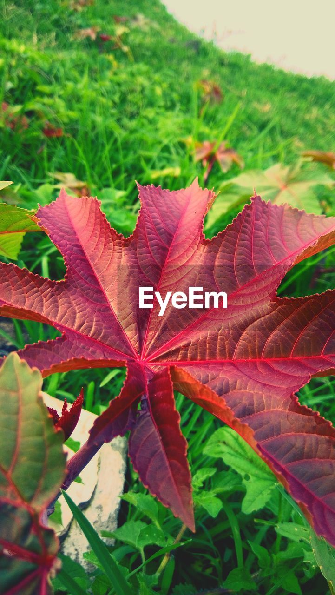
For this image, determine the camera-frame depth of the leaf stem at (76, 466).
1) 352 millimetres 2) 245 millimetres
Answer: 1
